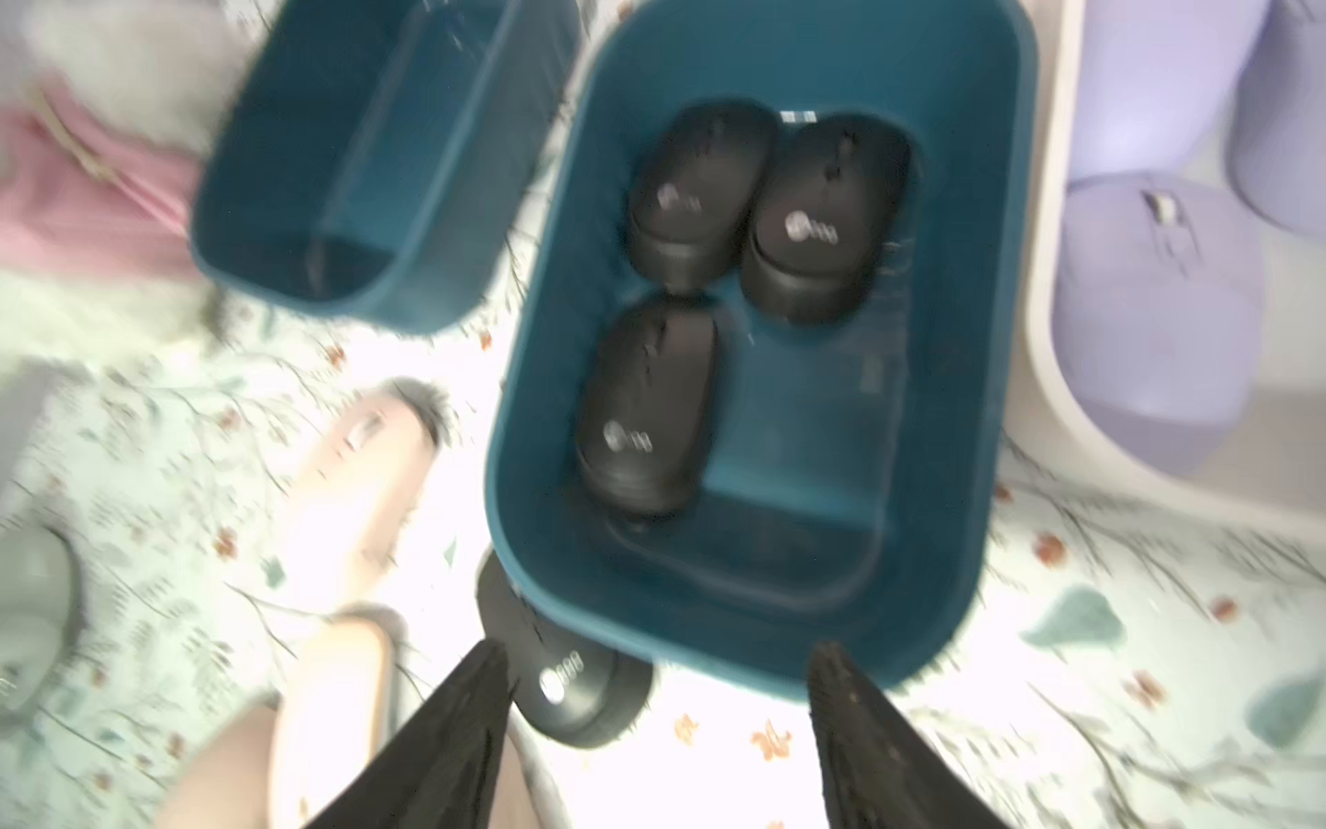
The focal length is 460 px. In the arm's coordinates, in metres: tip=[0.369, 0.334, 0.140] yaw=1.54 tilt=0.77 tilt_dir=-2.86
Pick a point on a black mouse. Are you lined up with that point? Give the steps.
Black mouse: at (693, 191)
Spot straight below the gripper: (734, 606)
Error right in the image ~ -0.011 m
Error up in the image ~ 0.177 m
Image right, in the arm's axes = (cos(yaw), sin(yaw)) = (cos(1.54), sin(1.54)) = (0.031, 1.000)
Image up, in the arm's axes = (-sin(yaw), cos(yaw)) = (-1.000, 0.031)
Move = error right * image right + error up * image up = -0.011 * (0.031, 1.000) + 0.177 * (-1.000, 0.031) = (-0.177, -0.006) m
Goal = tip + move = (0.369, 0.334) + (-0.177, -0.006) = (0.192, 0.328) m
Length of the move = sqrt((-0.177)**2 + (-0.006)**2) = 0.177 m
Lined up (within 0.02 m)? 0.177 >= 0.02, so no
